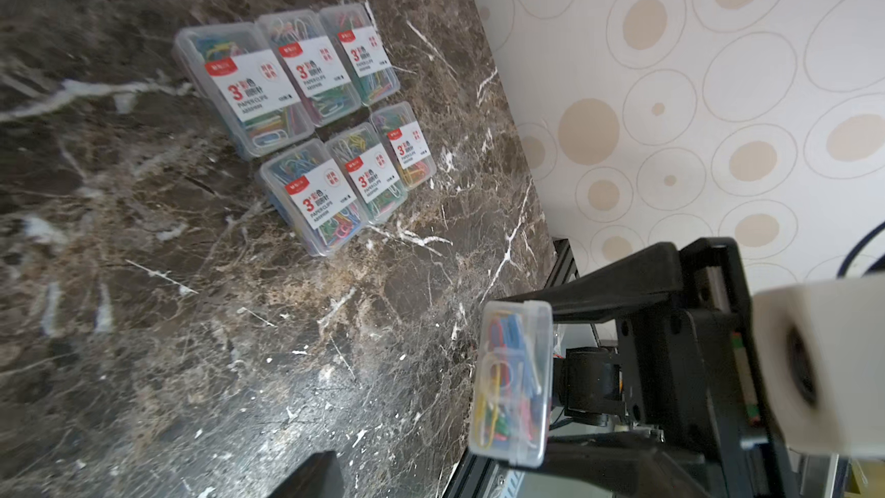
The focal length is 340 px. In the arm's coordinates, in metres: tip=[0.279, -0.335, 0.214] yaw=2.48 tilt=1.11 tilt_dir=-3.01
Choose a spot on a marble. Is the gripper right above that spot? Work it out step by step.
Marble: pixel (202, 354)
Going straight down, the gripper lands at: (215, 409)
Offset right in the image ≈ -0.010 m
Offset up in the image ≈ 0.031 m
Image right, in the arm's axes = (cos(yaw), sin(yaw)) = (cos(2.48), sin(2.48)) = (-0.789, 0.614)
Image up, in the arm's axes = (-sin(yaw), cos(yaw)) = (-0.614, -0.789)
Move = offset right × image right + offset up × image up = -0.010 × (-0.789, 0.614) + 0.031 × (-0.614, -0.789) = (-0.011, -0.031) m
New position = tip + move = (0.279, -0.335) + (-0.011, -0.031) = (0.268, -0.366) m
Length of the move = √((-0.011)² + (-0.031)²) = 0.033 m
Lined up (within 0.02 m)? 0.033 ≥ 0.02, so no
